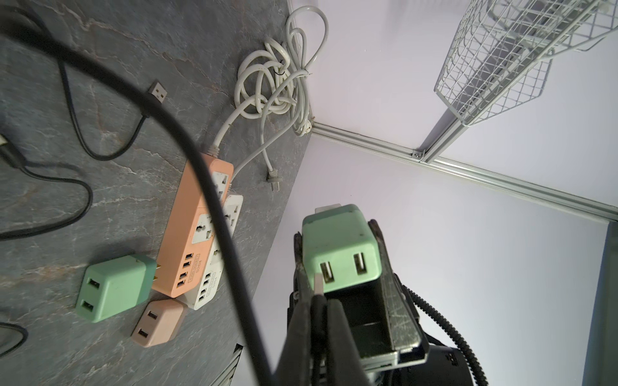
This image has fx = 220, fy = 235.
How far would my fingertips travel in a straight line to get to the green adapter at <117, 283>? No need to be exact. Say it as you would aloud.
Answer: Seven inches
